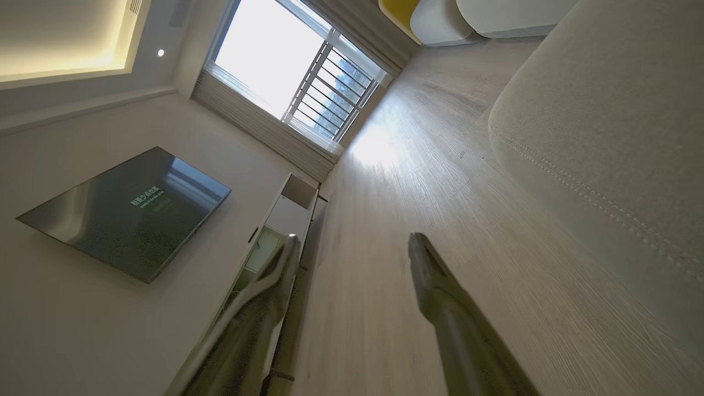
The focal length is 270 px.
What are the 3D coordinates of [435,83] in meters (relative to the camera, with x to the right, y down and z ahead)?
(0.588, -0.795, 1.895)

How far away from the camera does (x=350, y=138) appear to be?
372.7cm

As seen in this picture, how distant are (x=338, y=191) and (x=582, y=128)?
246.1cm

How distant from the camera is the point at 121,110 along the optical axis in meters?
2.533

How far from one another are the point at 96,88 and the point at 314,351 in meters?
2.979

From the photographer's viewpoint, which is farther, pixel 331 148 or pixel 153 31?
pixel 331 148

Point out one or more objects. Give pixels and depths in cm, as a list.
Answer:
- television [127,212]: 170.0 cm
- low cabinet [286,212]: 219.1 cm

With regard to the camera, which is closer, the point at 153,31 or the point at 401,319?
the point at 401,319

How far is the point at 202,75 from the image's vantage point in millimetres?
3298

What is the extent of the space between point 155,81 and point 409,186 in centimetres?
327.1

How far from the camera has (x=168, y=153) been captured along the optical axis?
2.332 m

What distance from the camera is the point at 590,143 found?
0.230m

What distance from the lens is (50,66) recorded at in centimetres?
194.9

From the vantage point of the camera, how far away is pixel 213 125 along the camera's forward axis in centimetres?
327.6

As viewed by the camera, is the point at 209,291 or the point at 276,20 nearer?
the point at 209,291

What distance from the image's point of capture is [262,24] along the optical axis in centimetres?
322.2

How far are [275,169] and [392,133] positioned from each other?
176.8 cm

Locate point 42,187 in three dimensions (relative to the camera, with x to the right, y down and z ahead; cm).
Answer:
(-184.3, -6.7, 155.2)
